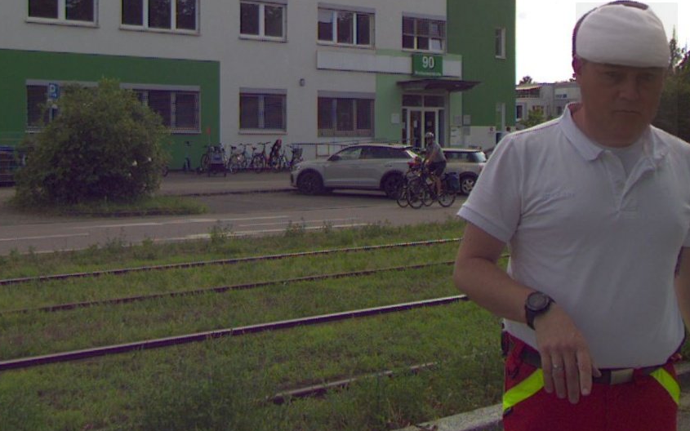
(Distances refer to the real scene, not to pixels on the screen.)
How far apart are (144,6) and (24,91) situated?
22.4ft

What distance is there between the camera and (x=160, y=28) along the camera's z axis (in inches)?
1202

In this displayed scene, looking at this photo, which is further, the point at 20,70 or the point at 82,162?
the point at 20,70

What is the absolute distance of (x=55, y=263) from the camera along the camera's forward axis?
28.5 ft

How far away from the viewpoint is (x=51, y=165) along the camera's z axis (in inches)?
679

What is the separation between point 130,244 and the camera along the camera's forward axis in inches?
385

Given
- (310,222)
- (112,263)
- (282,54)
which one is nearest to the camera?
(112,263)

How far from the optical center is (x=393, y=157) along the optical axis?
2334 centimetres

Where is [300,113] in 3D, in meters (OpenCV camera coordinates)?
(-1.99, -4.28, 35.20)

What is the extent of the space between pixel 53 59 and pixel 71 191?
470 inches

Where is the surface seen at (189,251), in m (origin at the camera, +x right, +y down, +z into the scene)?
(-1.96, 0.43, 10.03)

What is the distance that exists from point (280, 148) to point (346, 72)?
5.01 m

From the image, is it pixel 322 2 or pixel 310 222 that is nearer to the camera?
pixel 310 222

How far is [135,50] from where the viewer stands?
29.9 m

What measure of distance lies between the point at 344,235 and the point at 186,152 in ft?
69.9

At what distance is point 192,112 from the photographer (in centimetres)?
3189

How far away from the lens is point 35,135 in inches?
721

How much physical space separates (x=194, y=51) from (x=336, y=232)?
72.2ft

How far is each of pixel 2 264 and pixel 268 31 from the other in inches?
1050

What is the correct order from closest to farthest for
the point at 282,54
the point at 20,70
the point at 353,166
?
the point at 353,166 → the point at 20,70 → the point at 282,54

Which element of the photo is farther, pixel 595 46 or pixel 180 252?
pixel 180 252

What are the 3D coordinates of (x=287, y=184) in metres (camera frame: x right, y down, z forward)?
(-1.83, -0.91, 25.07)

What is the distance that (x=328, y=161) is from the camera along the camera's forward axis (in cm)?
2389
